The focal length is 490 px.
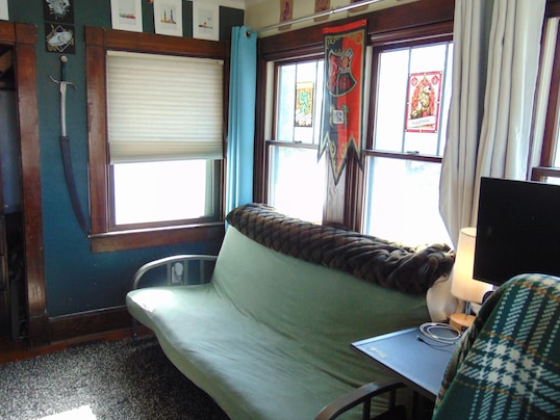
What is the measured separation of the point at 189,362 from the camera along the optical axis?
236 cm

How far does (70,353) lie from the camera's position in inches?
122

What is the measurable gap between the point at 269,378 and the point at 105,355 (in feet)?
4.72

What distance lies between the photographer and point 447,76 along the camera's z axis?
2397 millimetres

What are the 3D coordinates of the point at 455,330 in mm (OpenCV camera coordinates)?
(699, 480, 1981)

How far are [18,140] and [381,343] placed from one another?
2.53 m

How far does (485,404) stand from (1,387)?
2.85 metres

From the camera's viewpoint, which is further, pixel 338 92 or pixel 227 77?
pixel 227 77

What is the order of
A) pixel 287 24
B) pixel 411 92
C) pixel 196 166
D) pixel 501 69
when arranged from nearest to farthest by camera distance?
pixel 501 69 < pixel 411 92 < pixel 287 24 < pixel 196 166

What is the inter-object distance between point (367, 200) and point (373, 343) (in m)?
1.17

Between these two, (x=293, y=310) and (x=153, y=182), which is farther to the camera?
(x=153, y=182)

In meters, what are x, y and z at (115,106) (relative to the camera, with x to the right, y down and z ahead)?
(-1.13, -0.71, 3.32)

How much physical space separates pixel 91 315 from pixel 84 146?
118 centimetres

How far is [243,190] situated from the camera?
363 centimetres

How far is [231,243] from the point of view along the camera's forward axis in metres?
3.36

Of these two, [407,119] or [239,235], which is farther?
[239,235]

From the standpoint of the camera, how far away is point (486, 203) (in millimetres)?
1726

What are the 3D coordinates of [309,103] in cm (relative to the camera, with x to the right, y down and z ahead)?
(19, -71, 326)

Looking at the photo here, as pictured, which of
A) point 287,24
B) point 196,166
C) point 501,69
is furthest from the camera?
point 196,166

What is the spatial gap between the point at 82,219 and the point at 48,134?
60 cm

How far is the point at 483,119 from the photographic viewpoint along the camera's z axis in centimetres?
200

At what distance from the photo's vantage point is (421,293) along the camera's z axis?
7.06 feet

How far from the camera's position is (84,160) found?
3249mm
